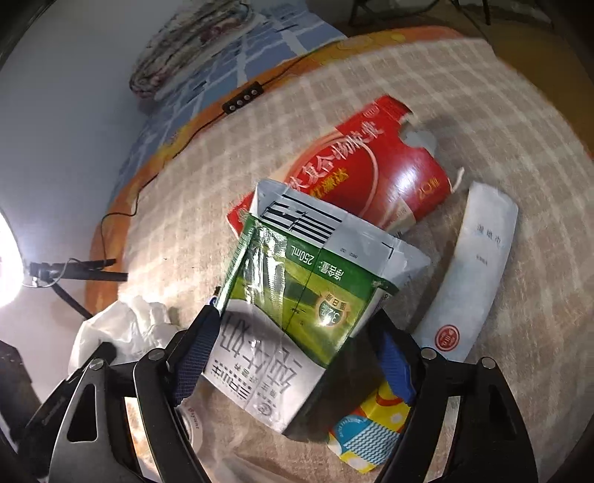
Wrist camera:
<question>The surface at 335,229 or the surface at 381,166: which one is nearer the camera?</question>
<answer>The surface at 335,229.</answer>
<question>Checking: how far is the surface at 257,387 from my camera right now?</question>
<answer>~10.1 centimeters.</answer>
<question>How far from the camera would you say the surface at 360,433 is?</question>
<answer>~8.4 centimeters.</answer>
<question>What distance is the surface at 281,356 from the camera at?</question>
<answer>~9.8 centimeters.</answer>
<question>If I'm looking through this camera, how far away is the surface at 260,88?</question>
<answer>~27.3 centimeters.</answer>
<question>how far away is the surface at 327,242 from the camera in this shot</question>
<answer>~9.6 centimeters.</answer>
<question>Measure the surface at 360,433 to the surface at 260,88, straight line.</question>
<answer>~38.5 centimeters.</answer>
